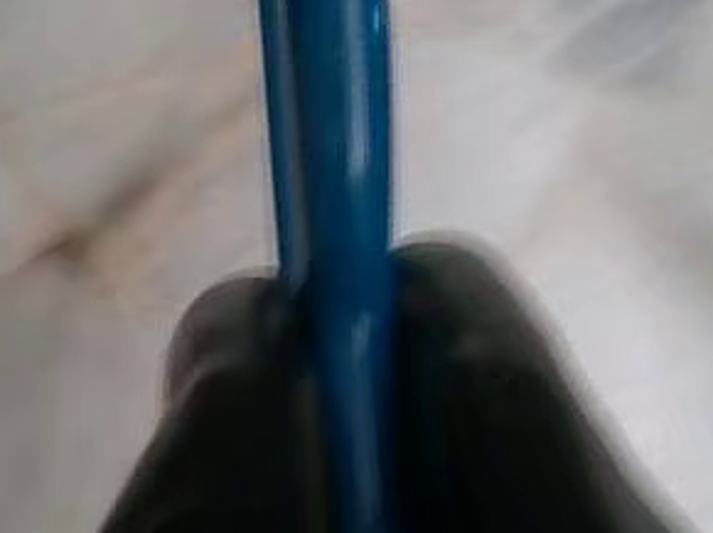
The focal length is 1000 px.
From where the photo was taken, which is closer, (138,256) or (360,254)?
(360,254)

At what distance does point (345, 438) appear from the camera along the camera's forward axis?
75mm

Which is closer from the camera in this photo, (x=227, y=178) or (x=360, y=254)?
(x=360, y=254)

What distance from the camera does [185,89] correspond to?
0.69 meters

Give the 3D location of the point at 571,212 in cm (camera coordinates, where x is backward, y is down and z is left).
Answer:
(-72.6, -3.6, -14.5)

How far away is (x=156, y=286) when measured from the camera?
663mm

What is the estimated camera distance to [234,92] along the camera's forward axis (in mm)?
694

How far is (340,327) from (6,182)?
2.109ft

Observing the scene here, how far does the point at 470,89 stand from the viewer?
729mm

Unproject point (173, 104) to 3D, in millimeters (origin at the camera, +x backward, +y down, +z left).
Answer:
(-687, -112, 127)

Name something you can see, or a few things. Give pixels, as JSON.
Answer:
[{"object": "blue hanger", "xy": [323, 18]}]

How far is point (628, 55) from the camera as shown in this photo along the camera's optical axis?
75.5 cm

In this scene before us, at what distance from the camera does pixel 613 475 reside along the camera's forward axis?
0.223ft

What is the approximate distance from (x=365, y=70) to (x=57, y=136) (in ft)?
2.09

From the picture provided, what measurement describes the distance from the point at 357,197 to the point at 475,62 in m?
0.67

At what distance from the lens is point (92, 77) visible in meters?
0.69

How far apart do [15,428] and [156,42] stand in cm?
28.4
